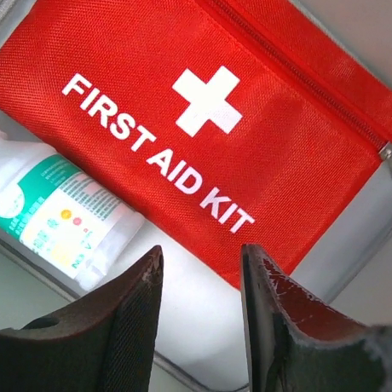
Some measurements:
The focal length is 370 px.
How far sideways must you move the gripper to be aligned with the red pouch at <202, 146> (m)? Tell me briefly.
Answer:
Something like 0.005 meters left.
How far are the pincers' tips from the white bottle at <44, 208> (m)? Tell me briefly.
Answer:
Looks like 0.076 meters.
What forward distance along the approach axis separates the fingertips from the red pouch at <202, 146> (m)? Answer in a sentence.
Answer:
The red pouch at <202, 146> is 0.059 meters ahead.
